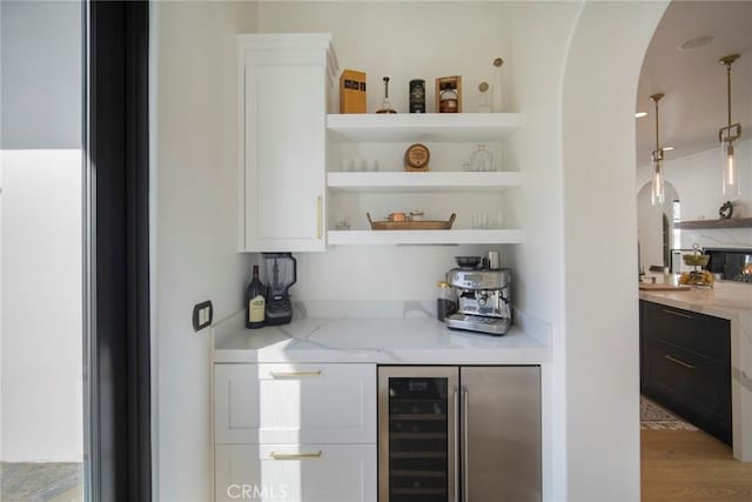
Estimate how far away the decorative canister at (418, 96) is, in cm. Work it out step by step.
Edges: (417, 79), (417, 113)
True size ~ 18.3 cm
Size in the image = 113 - 79 = 34 px
Focal length ~ 340 px
Depth = focal length * true size / size in the image = 340 * 18.3 / 34 = 183.0 cm
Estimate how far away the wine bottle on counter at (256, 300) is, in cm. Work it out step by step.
Edges: (255, 264), (255, 328)
True size ~ 33.6 cm
Size in the image = 328 - 264 = 64 px
Depth = focal length * true size / size in the image = 340 * 33.6 / 64 = 178.5 cm
